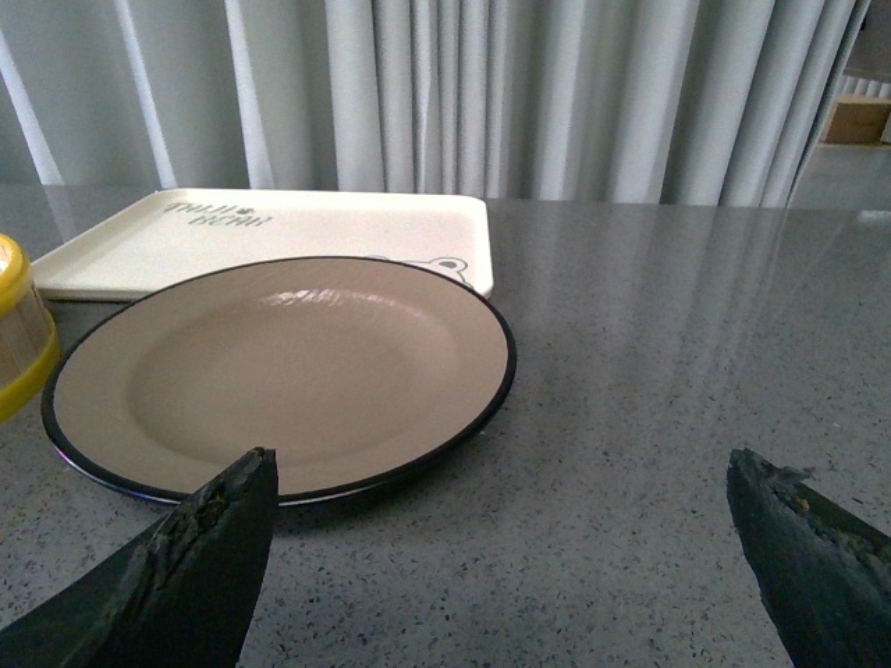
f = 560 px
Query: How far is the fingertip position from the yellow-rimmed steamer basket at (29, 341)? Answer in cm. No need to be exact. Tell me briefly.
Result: 34cm.
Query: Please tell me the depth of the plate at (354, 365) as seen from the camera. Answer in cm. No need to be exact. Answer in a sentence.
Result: Its depth is about 33cm.
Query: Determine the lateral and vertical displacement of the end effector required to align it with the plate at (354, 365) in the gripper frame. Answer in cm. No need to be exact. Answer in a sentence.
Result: The in-plane displacement from the gripper axis to the plate at (354, 365) amounts to 6cm left and 11cm down.
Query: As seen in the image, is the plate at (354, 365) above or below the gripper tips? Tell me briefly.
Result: In the image, the plate at (354, 365) is above the gripper tips.
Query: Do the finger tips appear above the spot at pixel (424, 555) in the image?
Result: Yes.
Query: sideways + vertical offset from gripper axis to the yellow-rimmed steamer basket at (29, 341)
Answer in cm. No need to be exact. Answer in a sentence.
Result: To center the yellow-rimmed steamer basket at (29, 341) on the tool axis, the gripper moves 26cm left and 9cm down.
